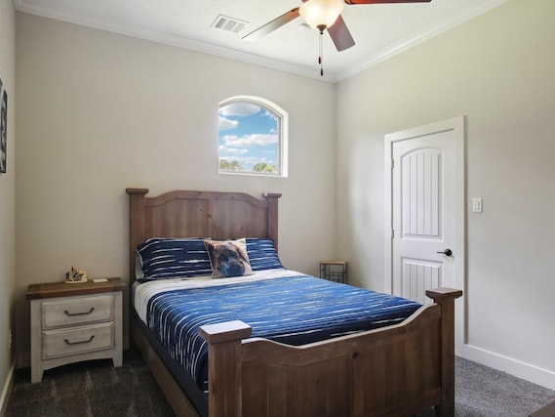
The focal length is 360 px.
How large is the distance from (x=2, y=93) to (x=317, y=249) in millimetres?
3321

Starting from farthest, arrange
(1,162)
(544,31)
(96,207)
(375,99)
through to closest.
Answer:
(375,99) → (96,207) → (544,31) → (1,162)

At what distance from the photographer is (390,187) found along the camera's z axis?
12.4 ft

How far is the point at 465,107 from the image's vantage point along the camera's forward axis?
308 cm

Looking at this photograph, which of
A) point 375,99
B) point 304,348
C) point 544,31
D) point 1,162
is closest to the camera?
point 304,348

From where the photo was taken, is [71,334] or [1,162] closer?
[1,162]

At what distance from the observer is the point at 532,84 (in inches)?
105

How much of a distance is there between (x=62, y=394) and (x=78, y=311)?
1.82ft

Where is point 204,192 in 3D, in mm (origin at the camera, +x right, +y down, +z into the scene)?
(-727, -154, 3551)

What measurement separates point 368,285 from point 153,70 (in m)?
3.15

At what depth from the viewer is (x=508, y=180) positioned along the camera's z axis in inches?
110

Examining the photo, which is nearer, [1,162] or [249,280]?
[1,162]

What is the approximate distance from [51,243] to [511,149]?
12.1ft

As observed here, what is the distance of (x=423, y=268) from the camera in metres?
3.45

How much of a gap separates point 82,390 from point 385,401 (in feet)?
6.49

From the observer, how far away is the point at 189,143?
3533 millimetres

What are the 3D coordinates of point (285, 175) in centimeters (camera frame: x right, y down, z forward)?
(9, -38, 418)

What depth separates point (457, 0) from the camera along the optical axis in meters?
2.85

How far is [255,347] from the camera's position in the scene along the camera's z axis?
1.47 meters

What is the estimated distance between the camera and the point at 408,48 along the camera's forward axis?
357cm

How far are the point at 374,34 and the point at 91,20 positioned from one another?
2531 millimetres

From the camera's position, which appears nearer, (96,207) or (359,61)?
(96,207)

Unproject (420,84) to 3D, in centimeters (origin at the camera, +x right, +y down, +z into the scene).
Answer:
(136, -117, 346)
